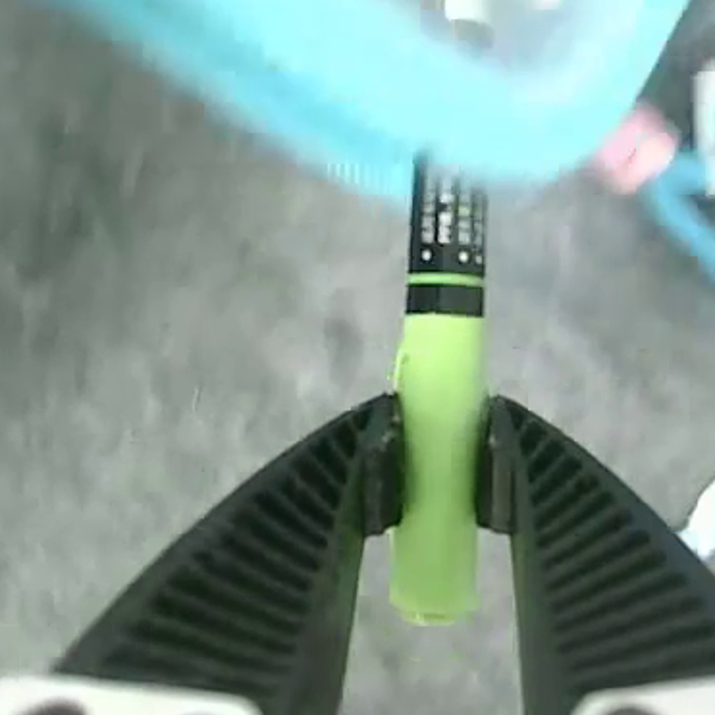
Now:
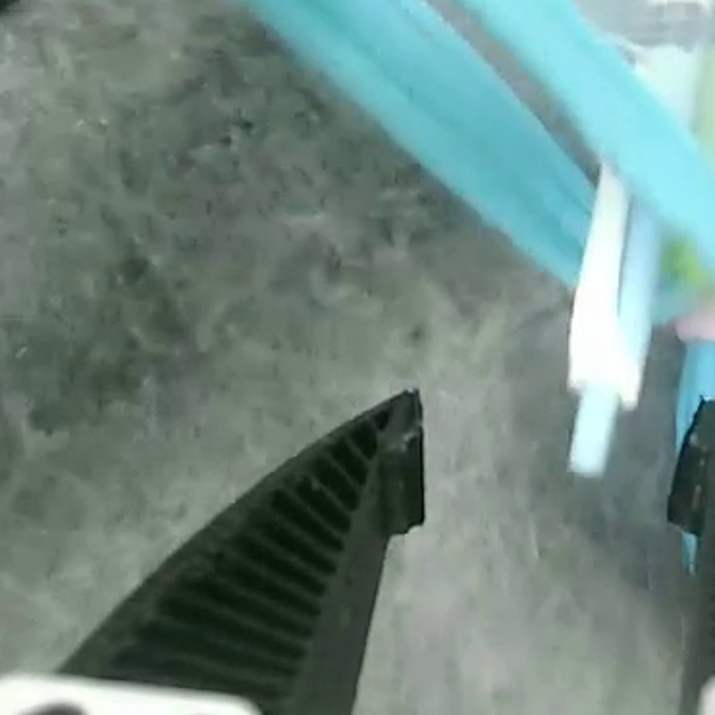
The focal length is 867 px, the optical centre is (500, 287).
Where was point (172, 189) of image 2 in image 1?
[62, 52]
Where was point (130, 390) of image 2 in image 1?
[87, 237]
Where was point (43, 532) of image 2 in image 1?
[59, 363]
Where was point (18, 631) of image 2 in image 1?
[67, 439]
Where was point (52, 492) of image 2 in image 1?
[55, 330]
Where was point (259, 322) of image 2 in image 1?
[175, 158]
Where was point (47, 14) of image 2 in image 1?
out of view
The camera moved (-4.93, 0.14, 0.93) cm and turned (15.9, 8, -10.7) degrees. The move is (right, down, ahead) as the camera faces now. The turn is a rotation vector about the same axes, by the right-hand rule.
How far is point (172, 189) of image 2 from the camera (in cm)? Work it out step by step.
Same point in image 1: (62, 52)
Lens distortion: small
With the camera's turn undone = (62, 52) rotated by (-15.9, -8, 10.7) degrees = (-43, 198)
Shift in x = -43 - 172 = -215 px
Pixels from centre = -43 - 500 = -543 px
Depth = (focal length · move right - pixels from centre · move ahead) / shift = (867 · (-4.93) - (-543) · 0.93) / (-215) = (-4274.31 - (-504.99)) / (-215) = -3769.32 / (-215) = 17.5 cm
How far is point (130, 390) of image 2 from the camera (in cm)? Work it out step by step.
Same point in image 1: (87, 237)
Lens distortion: small
With the camera's turn undone = (87, 237) rotated by (-15.9, -8, 10.7) degrees = (-83, 389)
Shift in x = -83 - 130 = -213 px
Pixels from centre = -83 - 500 = -583 px
Depth = (focal length · move right - pixels from centre · move ahead) / shift = (867 · (-4.93) - (-583) · 0.93) / (-213) = (-4274.31 - (-542.19)) / (-213) = -3732.12 / (-213) = 17.5 cm
